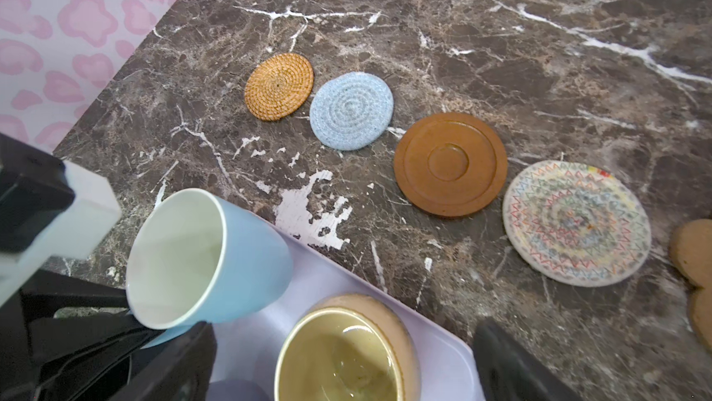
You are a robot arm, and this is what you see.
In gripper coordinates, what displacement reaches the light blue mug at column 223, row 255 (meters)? left: 0.069, down: 0.027, forward: 0.068
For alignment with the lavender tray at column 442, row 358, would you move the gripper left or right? right
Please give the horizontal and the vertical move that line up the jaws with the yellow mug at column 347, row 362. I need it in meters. right: 0.006, down: 0.152
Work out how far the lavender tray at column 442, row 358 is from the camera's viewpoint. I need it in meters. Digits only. 0.237
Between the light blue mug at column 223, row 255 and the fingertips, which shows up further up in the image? the light blue mug at column 223, row 255
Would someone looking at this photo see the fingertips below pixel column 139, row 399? no
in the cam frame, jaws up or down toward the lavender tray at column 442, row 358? down
